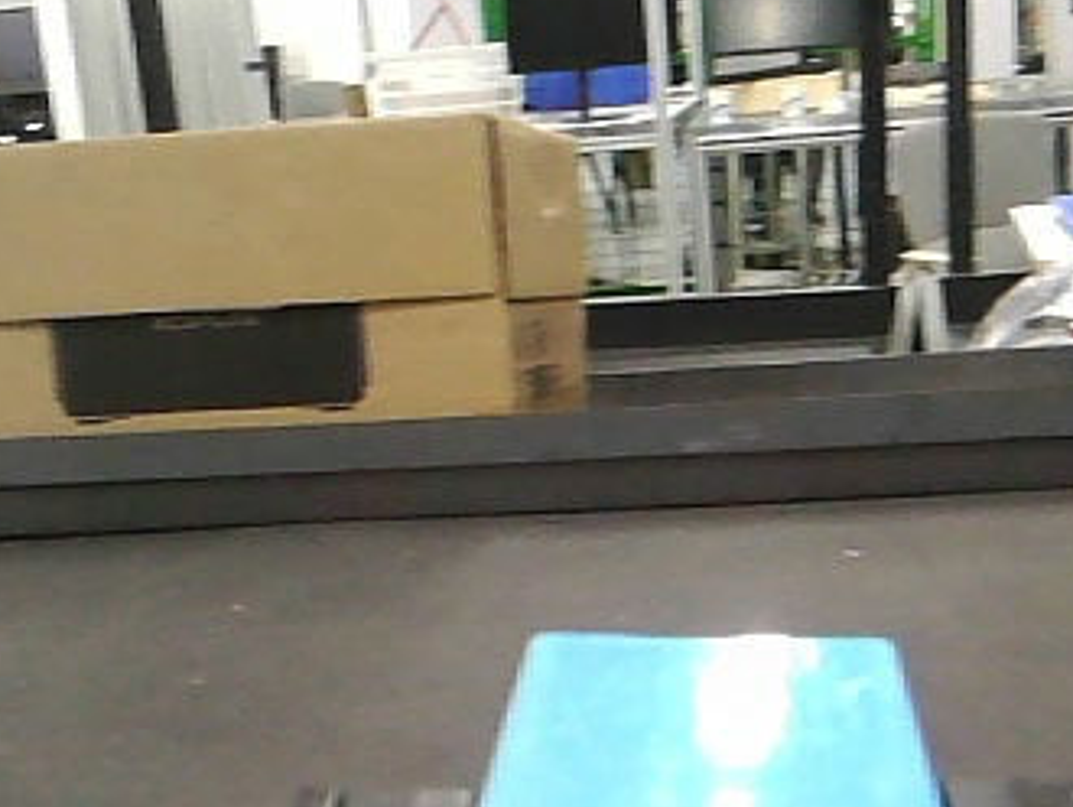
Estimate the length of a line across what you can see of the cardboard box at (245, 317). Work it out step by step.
True size ≈ 21.0 cm
Opposite edges: (233, 130), (252, 425)
Apparent size = √((252 - 233)² + (425 - 130)²) = 296 px
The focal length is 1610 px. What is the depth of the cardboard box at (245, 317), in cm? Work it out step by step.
Depth = focal length × true size / apparent size = 1610 × 21.0 / 296 = 114.2 cm
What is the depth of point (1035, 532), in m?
1.019
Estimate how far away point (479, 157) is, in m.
1.111
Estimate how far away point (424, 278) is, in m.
1.132
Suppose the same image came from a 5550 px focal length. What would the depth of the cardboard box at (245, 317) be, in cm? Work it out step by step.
Depth = focal length × true size / apparent size = 5550 × 21.0 / 296 = 393.8 cm
